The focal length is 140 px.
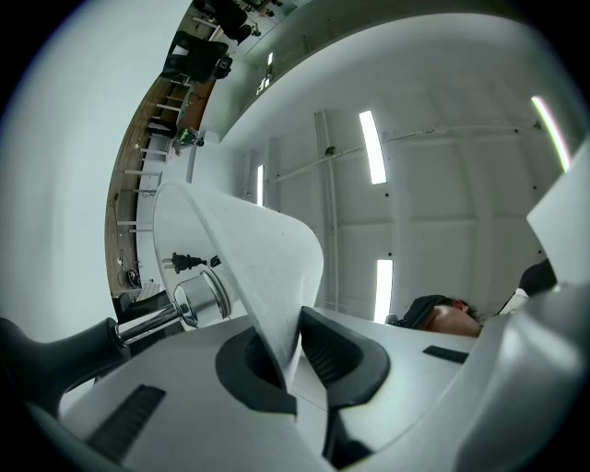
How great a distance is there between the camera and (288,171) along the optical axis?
3.58m

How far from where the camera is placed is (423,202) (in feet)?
6.22

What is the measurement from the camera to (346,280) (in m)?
2.77

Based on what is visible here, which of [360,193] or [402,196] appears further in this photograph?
[360,193]

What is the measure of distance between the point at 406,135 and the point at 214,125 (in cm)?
498.2

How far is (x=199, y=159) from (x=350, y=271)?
16.474 ft

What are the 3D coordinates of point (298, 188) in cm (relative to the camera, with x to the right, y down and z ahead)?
(4.0, -124.1, 339.1)

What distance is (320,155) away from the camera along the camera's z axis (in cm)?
289.0

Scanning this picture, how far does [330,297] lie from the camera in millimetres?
2881

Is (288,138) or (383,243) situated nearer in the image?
(383,243)

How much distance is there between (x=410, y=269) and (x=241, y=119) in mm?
5227

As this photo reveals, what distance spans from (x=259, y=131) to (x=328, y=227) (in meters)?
3.41

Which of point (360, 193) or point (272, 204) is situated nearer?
point (360, 193)

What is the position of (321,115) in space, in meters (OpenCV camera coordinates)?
(0.634, -3.152, 2.880)

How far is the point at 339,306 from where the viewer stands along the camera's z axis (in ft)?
9.27

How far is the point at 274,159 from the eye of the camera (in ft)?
12.39

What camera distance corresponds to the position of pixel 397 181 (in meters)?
2.14
